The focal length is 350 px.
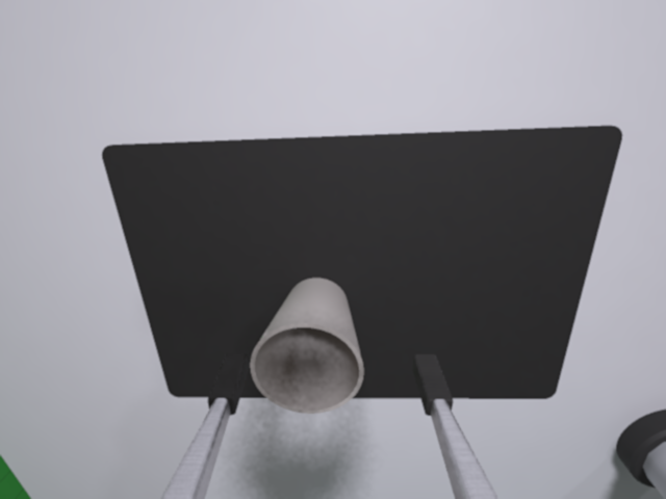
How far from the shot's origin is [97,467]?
41.6cm

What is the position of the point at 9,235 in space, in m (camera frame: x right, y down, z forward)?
(-0.281, -0.012, 0.304)

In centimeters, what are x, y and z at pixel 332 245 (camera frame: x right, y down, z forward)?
(0.0, -0.3, 29.2)

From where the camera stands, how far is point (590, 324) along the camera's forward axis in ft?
1.023

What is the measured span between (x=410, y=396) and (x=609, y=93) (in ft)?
0.983

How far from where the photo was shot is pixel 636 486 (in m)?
0.387

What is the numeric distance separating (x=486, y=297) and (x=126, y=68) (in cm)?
33.3

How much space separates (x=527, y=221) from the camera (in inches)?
10.89

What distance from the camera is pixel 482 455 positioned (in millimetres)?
380

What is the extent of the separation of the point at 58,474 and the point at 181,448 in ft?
0.557

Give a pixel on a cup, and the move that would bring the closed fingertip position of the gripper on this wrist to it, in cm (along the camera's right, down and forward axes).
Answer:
[309,353], offset (-1.9, 4.7, 16.7)

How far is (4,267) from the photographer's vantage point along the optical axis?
0.317 metres

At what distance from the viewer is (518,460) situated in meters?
0.380

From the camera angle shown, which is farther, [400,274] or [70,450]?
[70,450]

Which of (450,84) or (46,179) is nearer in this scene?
(450,84)

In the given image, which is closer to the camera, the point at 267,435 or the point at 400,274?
the point at 400,274

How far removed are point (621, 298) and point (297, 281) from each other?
0.918 ft

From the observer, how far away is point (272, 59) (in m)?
0.243
